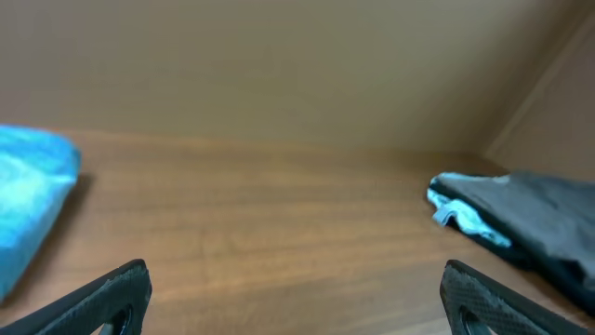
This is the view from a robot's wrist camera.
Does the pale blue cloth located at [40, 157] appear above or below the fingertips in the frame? above
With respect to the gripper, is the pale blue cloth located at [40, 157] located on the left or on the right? left
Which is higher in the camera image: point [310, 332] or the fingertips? the fingertips
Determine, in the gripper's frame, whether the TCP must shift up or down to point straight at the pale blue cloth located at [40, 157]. down
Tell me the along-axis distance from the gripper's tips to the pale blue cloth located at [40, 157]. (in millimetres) 243 millimetres
